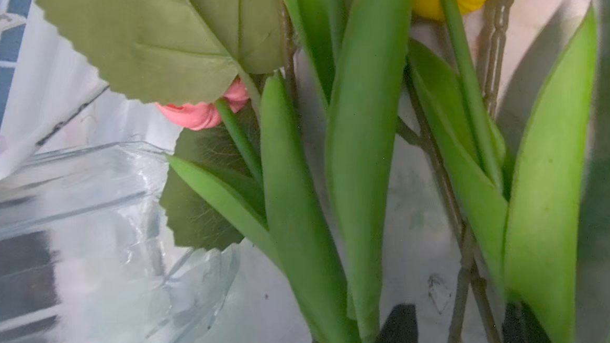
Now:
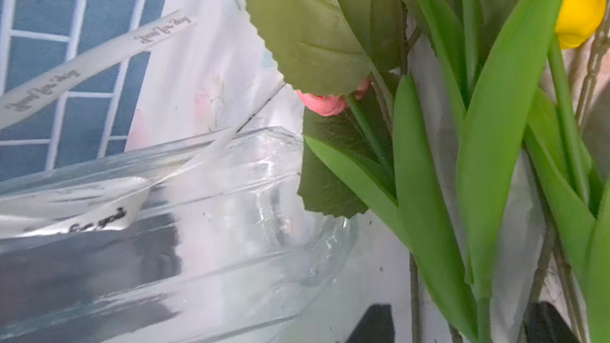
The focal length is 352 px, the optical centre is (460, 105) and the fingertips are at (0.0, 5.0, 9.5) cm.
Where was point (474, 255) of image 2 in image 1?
[355, 283]
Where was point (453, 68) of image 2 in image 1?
[316, 57]
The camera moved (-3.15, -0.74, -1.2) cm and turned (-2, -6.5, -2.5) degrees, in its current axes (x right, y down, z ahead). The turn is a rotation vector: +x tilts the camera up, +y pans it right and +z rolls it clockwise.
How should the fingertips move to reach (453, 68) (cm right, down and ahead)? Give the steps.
In image 1: (316, 57)
Lens distortion: small
With the camera's turn undone = (316, 57) rotated by (2, 6.5, 2.5) degrees = (362, 41)
Shift in x = 362 - 453 = -91 px
Pixels from centre = 362 - 460 = -98 px
Depth = (focal length * move right - pixels from centre * move ahead) / shift = (352 * (-3.15) - (-98) * (-1.2)) / (-91) = (-1108.8 - 117.6) / (-91) = -1226.4 / (-91) = 13.5 cm
Right of the camera = (x - centre x) * depth / focal length = (453 - 460) * 13.5 / 352 = -0.3 cm
Down from the camera = (y - centre y) * depth / focal length = (68 - 105) * 13.5 / 352 = -1.4 cm
From the fingertips = (right, down, depth) - fingertips = (-0.3, -1.4, 13.5) - (0.0, 5.0, 9.5) = (-0.3, -6.4, 4.0) cm
Would the fingertips close on that exact spot? no
